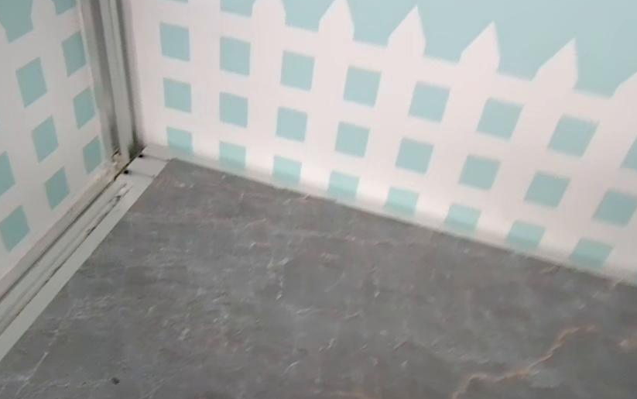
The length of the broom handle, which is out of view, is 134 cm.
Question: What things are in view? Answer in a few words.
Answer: Grey marbled surface, fence-patterned walls, metal frame

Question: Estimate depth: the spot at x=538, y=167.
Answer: 0.474 meters

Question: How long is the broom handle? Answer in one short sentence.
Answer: The broom handle is 134 cm long.

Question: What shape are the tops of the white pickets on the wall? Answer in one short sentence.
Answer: The tops of the pickets are pointed.

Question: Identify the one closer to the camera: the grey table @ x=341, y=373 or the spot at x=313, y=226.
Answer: The grey table @ x=341, y=373

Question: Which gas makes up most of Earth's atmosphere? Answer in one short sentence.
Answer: Nitrogen makes up most of Earth's atmosphere.

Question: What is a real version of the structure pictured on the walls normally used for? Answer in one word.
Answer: Enclosing

